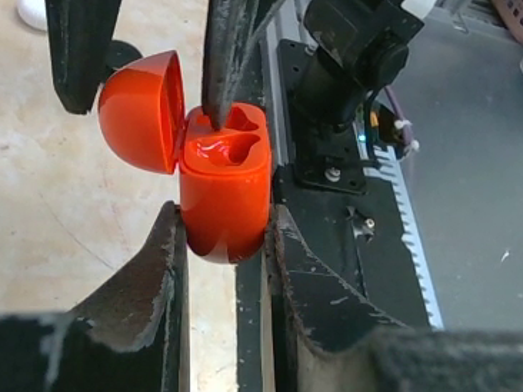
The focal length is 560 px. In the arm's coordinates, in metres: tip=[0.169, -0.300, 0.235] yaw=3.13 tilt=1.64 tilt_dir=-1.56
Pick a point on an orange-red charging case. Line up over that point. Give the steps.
Orange-red charging case: at (223, 189)
Going straight down, the gripper lands at: (230, 218)
Offset right in the image ~ -0.010 m
Offset up in the image ~ -0.016 m (as if seen from straight overhead; perspective puts the point's pixel above the landing spot)
Image right, in the arm's axes = (cos(yaw), sin(yaw)) = (cos(3.13), sin(3.13)) = (-1.000, 0.012)
Image up, in the arm's axes = (-sin(yaw), cos(yaw)) = (-0.012, -1.000)
Move = offset right * image right + offset up * image up = -0.010 * (-1.000, 0.012) + (-0.016) * (-0.012, -1.000) = (0.010, 0.016) m
Target = tip + move = (0.169, -0.300) + (0.010, 0.016) = (0.179, -0.284) m
Distance to move = sqrt(0.010**2 + 0.016**2) = 0.019 m
Lined up before moving (within 0.02 m)? 0.019 < 0.02, so yes
